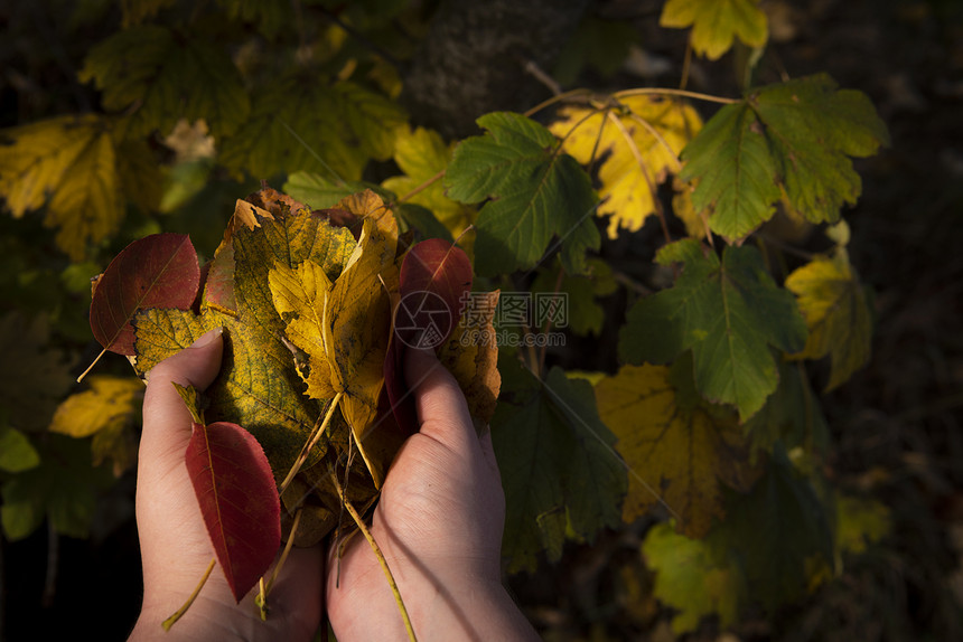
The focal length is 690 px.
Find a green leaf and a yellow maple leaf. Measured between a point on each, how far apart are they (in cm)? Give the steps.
Green leaf: at (552, 465), depth: about 40.1 cm
Yellow maple leaf: at (363, 318), depth: about 29.9 cm
Gap in the image plane: about 12.5 cm
Depth gap = 40.1 - 29.9 = 10.2 cm
Distance = sqrt(gap in the image plane^2 + depth gap^2) = sqrt(12.5^2 + 10.2^2) = 16.1 cm
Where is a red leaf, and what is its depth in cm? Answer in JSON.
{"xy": [424, 314], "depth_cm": 32.0}
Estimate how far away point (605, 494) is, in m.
0.40
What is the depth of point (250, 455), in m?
0.29
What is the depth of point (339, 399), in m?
0.30
